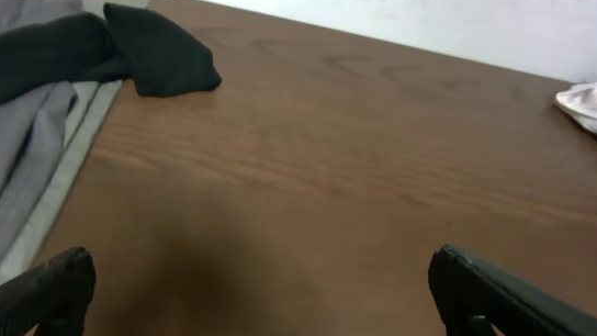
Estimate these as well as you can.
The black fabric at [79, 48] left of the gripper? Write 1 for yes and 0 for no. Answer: 1
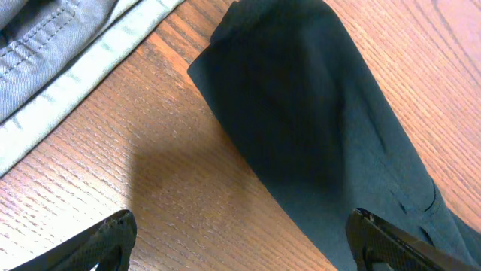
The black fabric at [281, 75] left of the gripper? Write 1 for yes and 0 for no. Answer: 0
